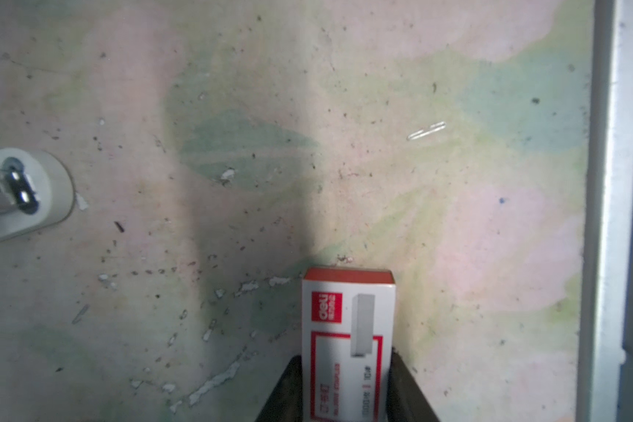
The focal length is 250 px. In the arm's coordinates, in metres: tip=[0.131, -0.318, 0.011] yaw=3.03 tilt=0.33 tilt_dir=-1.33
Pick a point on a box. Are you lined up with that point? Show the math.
Box: at (346, 298)
Where the gripper would land: (340, 365)
Gap right in the picture ≈ 0.004 m
Gap up in the picture ≈ 0.030 m
Picture right, in the arm's axes = (cos(yaw), sin(yaw)) = (cos(3.03), sin(3.03)) = (-0.994, 0.111)
Picture up, in the arm's axes = (-sin(yaw), cos(yaw)) = (-0.111, -0.994)
Move = gap right × picture right + gap up × picture up = 0.004 × (-0.994, 0.111) + 0.030 × (-0.111, -0.994) = (-0.007, -0.029) m
Goal = tip + move = (0.131, -0.318) + (-0.007, -0.029) = (0.124, -0.347) m
Distance to move = √((-0.007)² + (-0.029)²) = 0.030 m
Lined up (within 0.02 m)? 0.030 ≥ 0.02, so no
